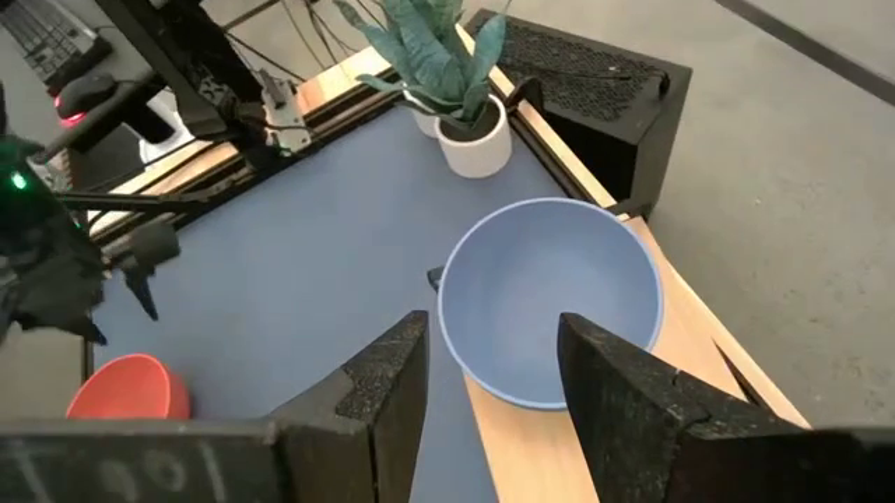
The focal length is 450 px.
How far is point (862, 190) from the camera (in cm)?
136.1
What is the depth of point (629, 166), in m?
1.026
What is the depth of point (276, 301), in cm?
66.9
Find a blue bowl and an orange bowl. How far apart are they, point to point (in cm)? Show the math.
Blue bowl: pixel (548, 259), depth: about 35.3 cm
Orange bowl: pixel (134, 390), depth: about 59.7 cm
Difference across the image: about 52.7 cm
Depth difference = 59.7 - 35.3 = 24.4 cm
Distance = sqrt(difference across the image^2 + depth difference^2) = sqrt(52.7^2 + 24.4^2) = 58.1 cm
